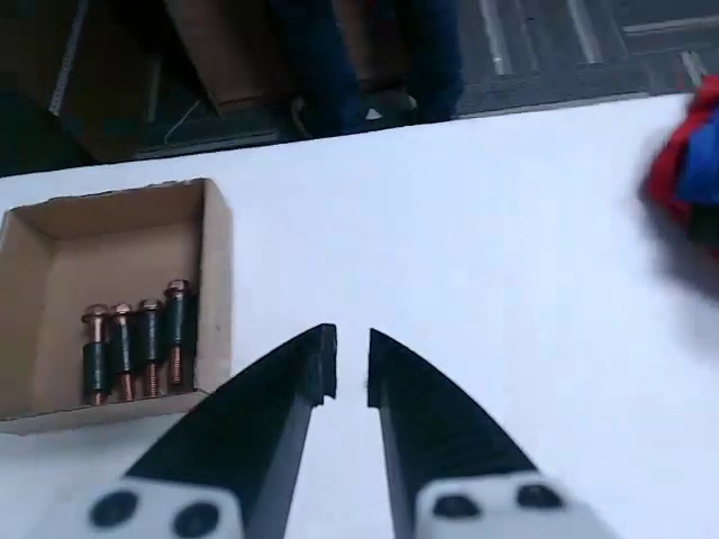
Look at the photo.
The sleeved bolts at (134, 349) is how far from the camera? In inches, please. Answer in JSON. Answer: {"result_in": 14.0}
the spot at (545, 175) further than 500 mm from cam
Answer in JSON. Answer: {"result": false}
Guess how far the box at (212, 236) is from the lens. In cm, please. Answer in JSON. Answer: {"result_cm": 34.5}
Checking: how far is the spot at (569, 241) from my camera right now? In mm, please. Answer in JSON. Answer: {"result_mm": 375}
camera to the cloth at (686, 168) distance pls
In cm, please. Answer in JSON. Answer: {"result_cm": 35.0}
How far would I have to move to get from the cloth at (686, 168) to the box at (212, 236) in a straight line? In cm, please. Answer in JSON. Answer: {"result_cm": 32.8}
